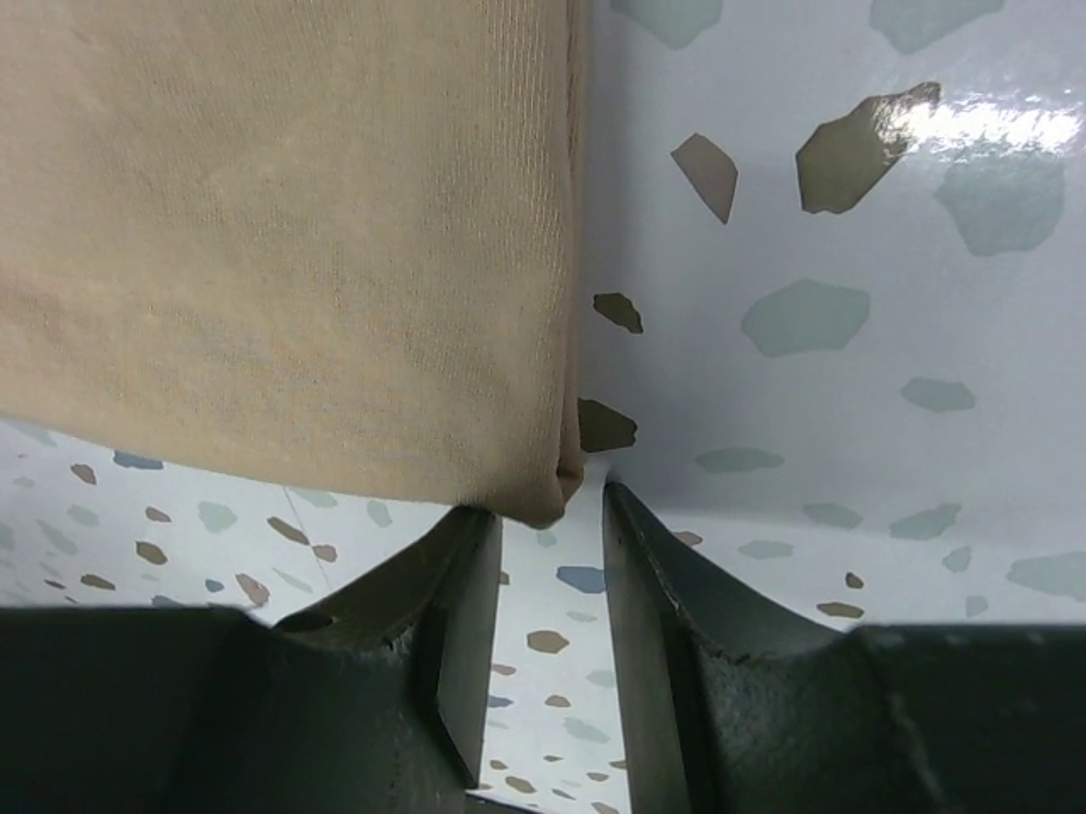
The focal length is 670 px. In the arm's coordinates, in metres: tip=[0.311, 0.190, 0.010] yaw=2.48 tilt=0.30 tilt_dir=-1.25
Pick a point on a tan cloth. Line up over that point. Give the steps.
Tan cloth: at (289, 216)
Where the gripper would land: (550, 497)
Offset right in the picture ≈ -0.039 m
Offset up in the picture ≈ 0.068 m
Picture right, in the arm's axes = (cos(yaw), sin(yaw)) = (cos(2.48), sin(2.48)) = (-0.789, 0.614)
Picture up, in the arm's axes = (-sin(yaw), cos(yaw)) = (-0.614, -0.789)
Move = offset right × picture right + offset up × picture up = -0.039 × (-0.789, 0.614) + 0.068 × (-0.614, -0.789) = (-0.011, -0.078) m
Target = tip + move = (0.311, 0.190) + (-0.011, -0.078) = (0.300, 0.112) m
Distance to move = √((-0.011)² + (-0.078)²) = 0.079 m
Lined up before moving (within 0.02 m)? 0.079 ≥ 0.02, so no
